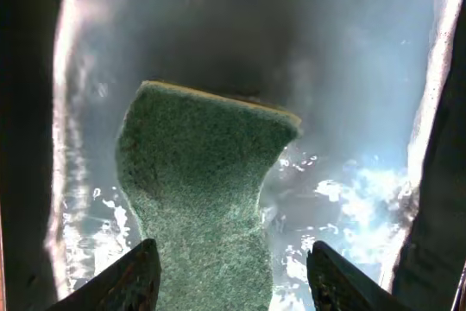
### In which direction and by how much should the end effector translate sideways to align with the green sponge at (198,190)? Reply in plain English.
The left-right offset of the green sponge at (198,190) with respect to the end effector is 1.6 centimeters left.

### Please estimate how far the green sponge at (198,190) lies ahead of the gripper tips along its pointing axis. Reply in plain English.
Measured along the approach axis, the fingertips are short of the green sponge at (198,190) by 3.8 centimeters.

